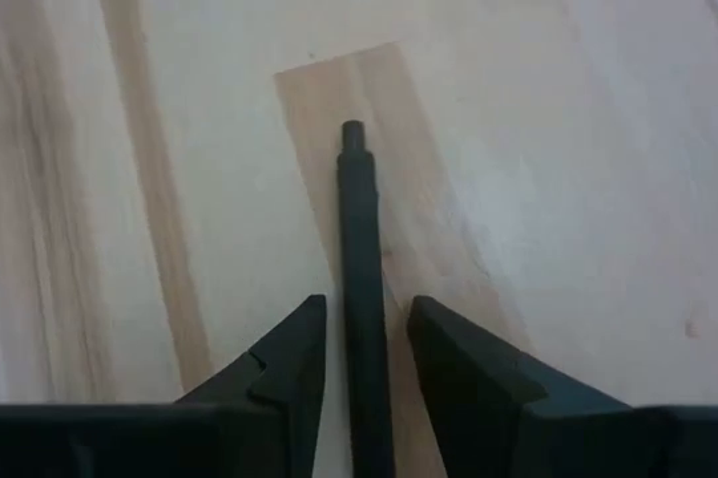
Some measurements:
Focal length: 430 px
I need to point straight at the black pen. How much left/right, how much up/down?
left: 0.003 metres, up: 0.017 metres
